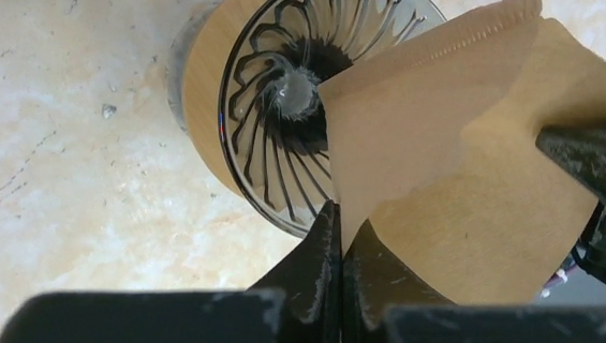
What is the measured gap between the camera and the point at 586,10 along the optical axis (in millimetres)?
429

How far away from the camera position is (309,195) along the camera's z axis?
207 mm

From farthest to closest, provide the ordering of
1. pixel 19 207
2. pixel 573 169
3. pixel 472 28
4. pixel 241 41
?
pixel 19 207
pixel 241 41
pixel 573 169
pixel 472 28

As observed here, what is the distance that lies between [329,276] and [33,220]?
278 mm

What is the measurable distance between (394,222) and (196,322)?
0.118m

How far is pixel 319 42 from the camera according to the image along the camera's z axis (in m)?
0.221

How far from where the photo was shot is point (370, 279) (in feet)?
0.276

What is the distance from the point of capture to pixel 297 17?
7.10 inches

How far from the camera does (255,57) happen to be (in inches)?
6.91

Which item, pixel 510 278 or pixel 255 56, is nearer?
pixel 510 278

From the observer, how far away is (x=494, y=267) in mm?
151

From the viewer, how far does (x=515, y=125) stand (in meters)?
0.140

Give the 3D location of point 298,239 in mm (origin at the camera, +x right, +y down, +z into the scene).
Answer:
(-3, 55, 379)

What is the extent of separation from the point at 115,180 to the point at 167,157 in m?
0.036

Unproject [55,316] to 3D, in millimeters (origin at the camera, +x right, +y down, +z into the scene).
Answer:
(-18, 10, 35)

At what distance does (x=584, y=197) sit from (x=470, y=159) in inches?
1.60

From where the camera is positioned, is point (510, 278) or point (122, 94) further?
point (122, 94)

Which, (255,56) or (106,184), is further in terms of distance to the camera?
(106,184)

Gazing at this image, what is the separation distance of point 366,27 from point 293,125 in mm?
67

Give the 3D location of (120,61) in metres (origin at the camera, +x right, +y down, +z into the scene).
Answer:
(-0.114, -0.069, 0.298)

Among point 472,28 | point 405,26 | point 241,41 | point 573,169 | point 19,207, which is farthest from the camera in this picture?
point 19,207

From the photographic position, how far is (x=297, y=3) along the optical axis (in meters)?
0.170

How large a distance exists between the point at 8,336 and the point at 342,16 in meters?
0.182
